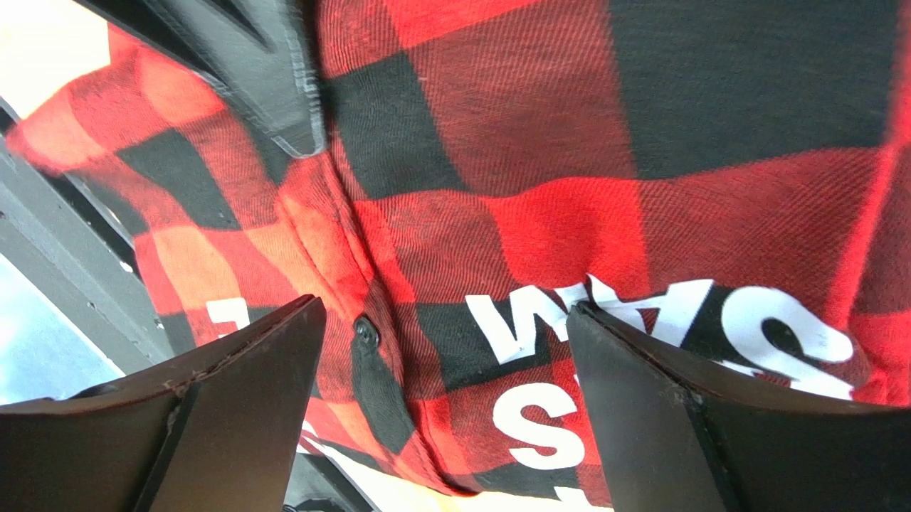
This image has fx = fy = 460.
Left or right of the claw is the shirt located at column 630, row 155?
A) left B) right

B

